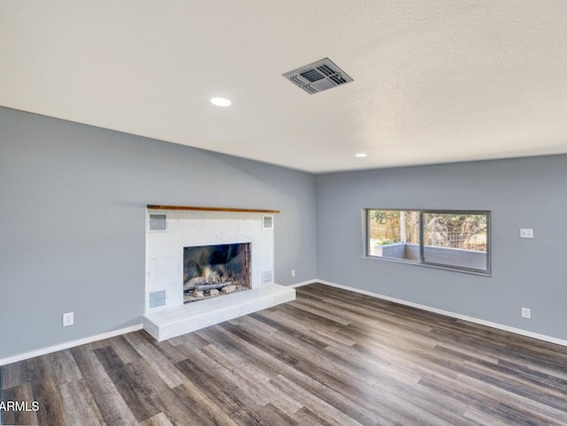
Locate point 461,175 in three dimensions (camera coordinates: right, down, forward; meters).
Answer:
(2.51, -0.53, 4.08)

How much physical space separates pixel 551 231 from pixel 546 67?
276 centimetres

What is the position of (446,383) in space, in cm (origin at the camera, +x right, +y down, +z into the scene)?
(146, 152, 259)

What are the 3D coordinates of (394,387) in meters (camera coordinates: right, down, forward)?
(0.96, 1.52, 2.53)

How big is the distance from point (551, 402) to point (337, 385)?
1.73m

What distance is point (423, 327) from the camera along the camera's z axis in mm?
3756

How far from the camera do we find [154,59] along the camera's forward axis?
166cm

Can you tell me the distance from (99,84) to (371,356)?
3.39 meters

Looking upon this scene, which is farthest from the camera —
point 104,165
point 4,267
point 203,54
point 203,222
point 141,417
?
point 203,222

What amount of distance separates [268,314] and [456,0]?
384cm

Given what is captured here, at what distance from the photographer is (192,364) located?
282cm

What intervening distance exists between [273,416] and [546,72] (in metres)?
2.81

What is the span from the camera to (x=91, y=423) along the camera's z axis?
6.80 ft

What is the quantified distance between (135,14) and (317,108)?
1.33 metres

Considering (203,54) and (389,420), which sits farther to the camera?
(389,420)

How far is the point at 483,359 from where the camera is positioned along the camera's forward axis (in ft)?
9.85

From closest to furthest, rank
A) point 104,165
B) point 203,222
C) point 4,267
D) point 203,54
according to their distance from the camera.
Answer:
point 203,54, point 4,267, point 104,165, point 203,222

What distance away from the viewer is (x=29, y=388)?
2384 mm

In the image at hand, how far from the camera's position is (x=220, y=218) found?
427cm

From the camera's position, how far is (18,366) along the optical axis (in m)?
2.68

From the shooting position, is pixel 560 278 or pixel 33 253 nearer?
pixel 33 253

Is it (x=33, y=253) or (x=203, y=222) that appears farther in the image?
(x=203, y=222)

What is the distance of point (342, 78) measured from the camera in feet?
5.84
